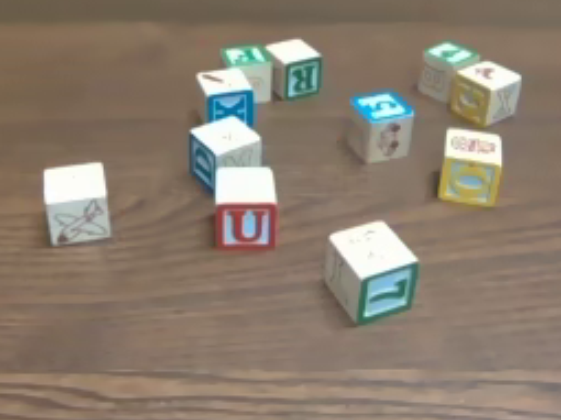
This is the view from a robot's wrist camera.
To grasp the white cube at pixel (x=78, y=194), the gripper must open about 2.9 centimeters.
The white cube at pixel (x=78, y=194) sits 35.7 centimeters from the camera.
